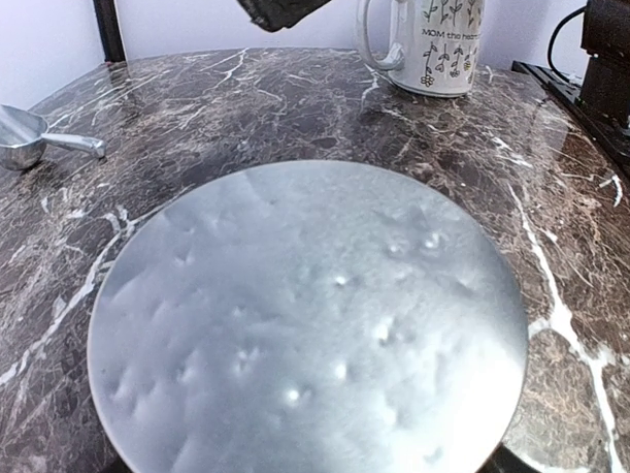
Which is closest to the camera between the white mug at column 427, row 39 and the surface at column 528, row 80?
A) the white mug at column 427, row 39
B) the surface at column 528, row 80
A
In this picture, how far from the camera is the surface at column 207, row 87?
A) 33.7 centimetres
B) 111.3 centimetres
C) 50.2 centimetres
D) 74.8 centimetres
A
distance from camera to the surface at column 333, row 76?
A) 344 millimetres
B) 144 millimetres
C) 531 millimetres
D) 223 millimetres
A
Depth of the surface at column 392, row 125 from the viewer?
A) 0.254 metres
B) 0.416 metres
A
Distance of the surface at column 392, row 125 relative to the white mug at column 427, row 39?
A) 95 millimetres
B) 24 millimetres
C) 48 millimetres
A
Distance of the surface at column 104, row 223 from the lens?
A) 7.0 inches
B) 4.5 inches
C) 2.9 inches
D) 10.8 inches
A
